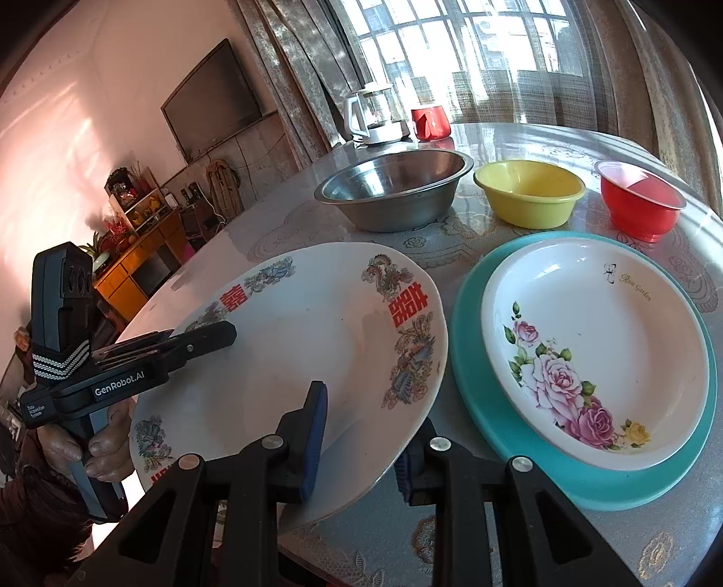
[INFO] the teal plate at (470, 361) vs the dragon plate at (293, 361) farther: the dragon plate
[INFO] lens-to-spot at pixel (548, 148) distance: 36 cm
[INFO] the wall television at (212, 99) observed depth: 118 cm
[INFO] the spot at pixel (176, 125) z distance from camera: 142 cm
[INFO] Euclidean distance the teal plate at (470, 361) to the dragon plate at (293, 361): 10 cm
